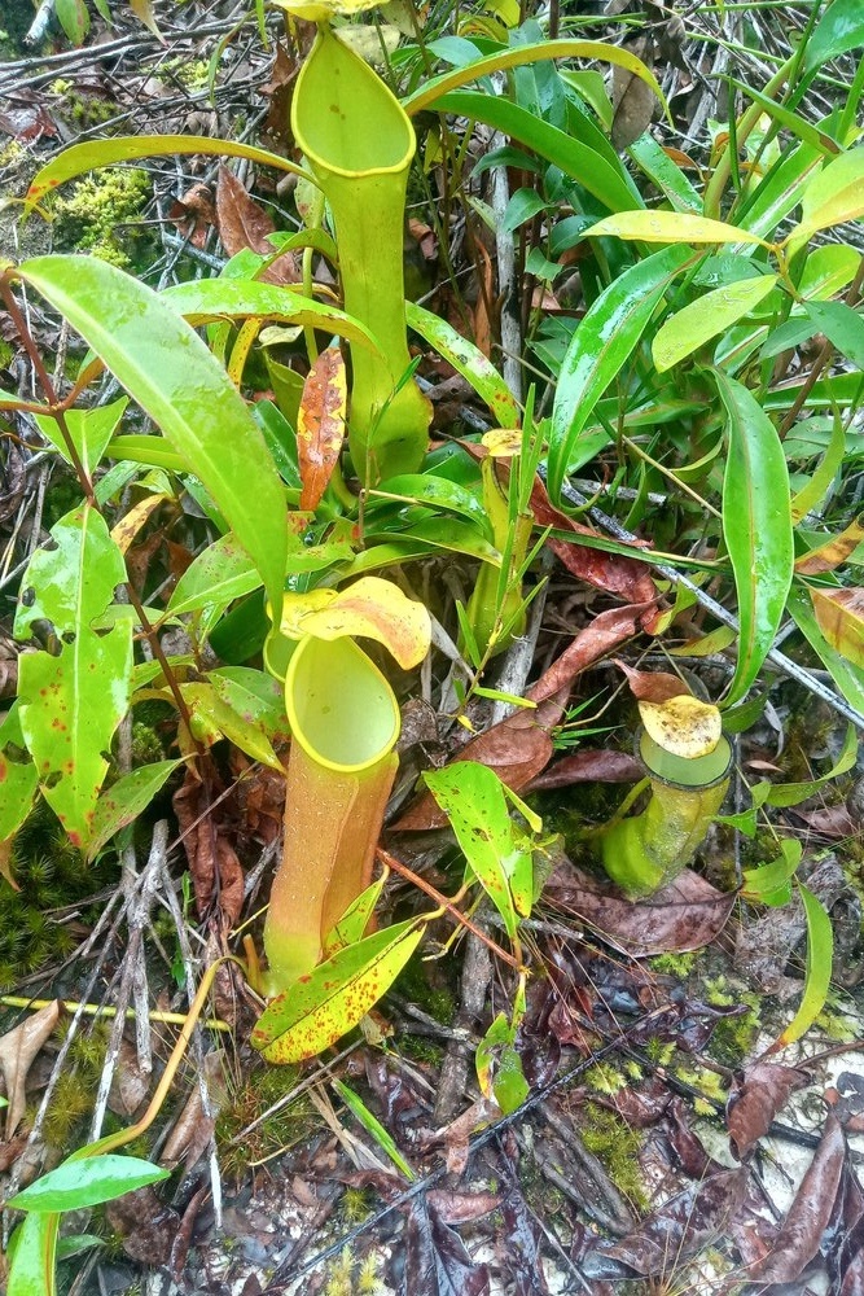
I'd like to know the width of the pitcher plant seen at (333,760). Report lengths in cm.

4.3 cm.

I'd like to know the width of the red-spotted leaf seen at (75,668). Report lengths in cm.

4.0 cm.

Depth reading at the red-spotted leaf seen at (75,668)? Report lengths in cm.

34.7 cm.

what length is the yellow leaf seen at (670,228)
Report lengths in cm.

6.6 cm.

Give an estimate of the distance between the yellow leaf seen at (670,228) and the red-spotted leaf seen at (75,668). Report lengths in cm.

26.9 cm.

